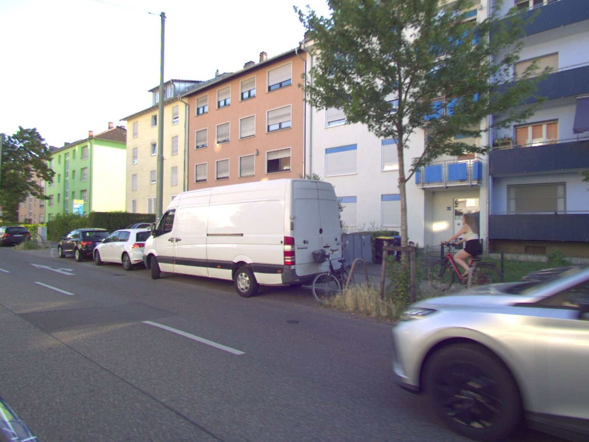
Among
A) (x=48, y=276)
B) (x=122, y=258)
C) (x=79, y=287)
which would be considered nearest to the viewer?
(x=79, y=287)

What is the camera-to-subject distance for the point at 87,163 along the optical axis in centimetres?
4799

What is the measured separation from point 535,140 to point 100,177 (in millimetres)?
46313

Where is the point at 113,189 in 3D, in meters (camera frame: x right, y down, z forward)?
(-22.96, -3.87, 48.38)

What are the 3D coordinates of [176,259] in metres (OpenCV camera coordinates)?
(-3.27, 1.04, 10.62)

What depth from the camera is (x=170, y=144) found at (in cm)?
3471

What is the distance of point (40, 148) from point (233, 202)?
31.6 m

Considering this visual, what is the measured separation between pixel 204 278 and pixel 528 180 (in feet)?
47.3

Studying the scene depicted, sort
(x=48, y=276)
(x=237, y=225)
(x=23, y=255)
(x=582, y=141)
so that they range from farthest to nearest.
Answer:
(x=23, y=255) > (x=582, y=141) > (x=48, y=276) > (x=237, y=225)

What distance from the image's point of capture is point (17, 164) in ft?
107

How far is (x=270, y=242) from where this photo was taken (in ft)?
26.6

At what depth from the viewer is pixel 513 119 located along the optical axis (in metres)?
6.25

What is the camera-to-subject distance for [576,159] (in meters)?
14.3

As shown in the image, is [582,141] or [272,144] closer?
[582,141]

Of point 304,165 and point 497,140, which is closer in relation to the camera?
point 497,140

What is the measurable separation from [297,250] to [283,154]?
1792 cm

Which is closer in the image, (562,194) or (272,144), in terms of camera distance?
(562,194)

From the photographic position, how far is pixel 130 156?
40.3 m

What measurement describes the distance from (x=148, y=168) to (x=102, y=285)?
29.0 metres

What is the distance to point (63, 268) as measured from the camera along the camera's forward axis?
49.7 ft

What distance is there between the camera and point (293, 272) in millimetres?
7737

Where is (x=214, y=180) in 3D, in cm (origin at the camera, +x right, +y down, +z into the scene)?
(-627, -313, 2998)

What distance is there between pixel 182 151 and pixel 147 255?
23179 mm
